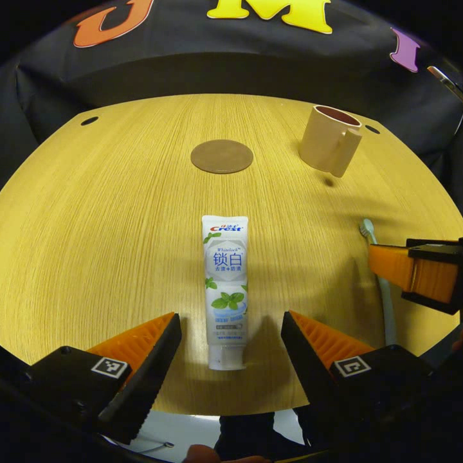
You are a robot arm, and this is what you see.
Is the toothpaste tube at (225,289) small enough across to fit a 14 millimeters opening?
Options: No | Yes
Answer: No
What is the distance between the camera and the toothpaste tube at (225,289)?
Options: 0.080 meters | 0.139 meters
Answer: 0.139 meters
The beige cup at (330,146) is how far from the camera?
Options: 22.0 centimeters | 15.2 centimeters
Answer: 22.0 centimeters
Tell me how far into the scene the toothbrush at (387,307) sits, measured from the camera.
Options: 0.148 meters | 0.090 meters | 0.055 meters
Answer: 0.148 meters
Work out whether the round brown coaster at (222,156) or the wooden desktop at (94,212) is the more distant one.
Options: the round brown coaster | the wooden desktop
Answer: the round brown coaster
